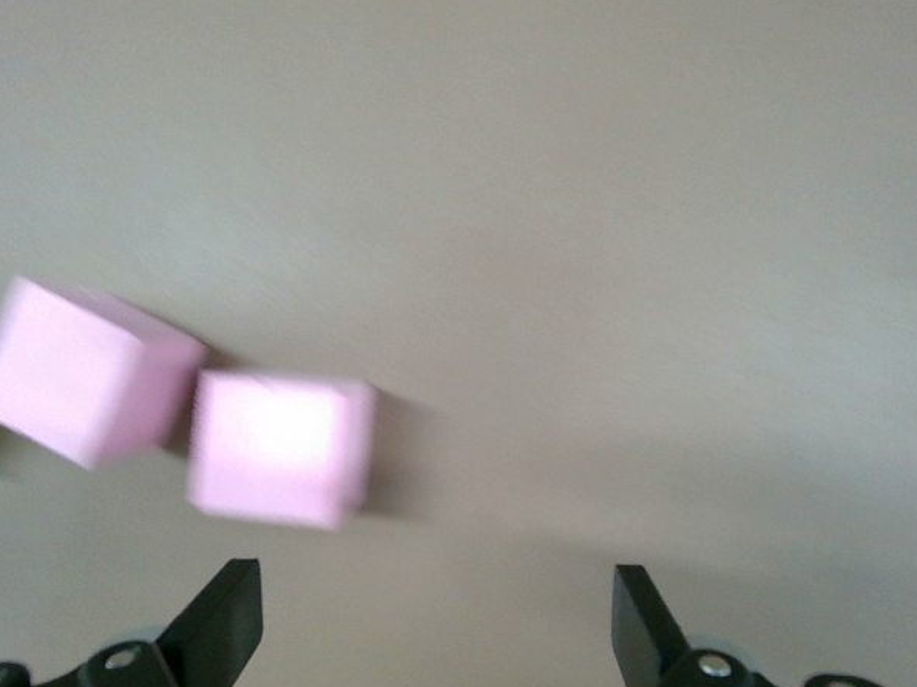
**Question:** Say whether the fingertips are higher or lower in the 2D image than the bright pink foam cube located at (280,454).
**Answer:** In the 2D image, the fingertips appear lower than the bright pink foam cube located at (280,454).

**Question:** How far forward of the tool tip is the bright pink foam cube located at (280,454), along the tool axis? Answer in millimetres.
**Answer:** It's 98 millimetres.

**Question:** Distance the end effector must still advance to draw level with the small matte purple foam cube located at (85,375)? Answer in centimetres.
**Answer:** 10.3 centimetres in the pointing direction.

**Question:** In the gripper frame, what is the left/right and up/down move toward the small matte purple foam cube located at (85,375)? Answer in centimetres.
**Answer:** You'd move 16.3 centimetres left and 5.0 centimetres up.

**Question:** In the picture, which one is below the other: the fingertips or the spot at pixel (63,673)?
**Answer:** The spot at pixel (63,673) appears below the fingertips in the picture.

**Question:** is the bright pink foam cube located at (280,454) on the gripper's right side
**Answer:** nope

